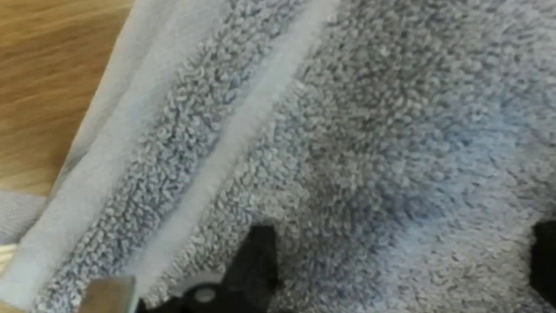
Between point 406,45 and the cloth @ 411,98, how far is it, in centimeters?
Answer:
1.6 cm
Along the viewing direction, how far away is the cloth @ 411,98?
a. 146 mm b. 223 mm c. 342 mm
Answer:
a.
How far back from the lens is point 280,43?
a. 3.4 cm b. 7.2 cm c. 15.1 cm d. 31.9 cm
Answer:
c.
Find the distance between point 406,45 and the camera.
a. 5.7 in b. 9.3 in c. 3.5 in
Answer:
a.
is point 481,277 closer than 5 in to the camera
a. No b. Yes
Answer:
a.
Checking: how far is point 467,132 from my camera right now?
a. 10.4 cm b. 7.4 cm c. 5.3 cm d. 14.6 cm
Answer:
d.
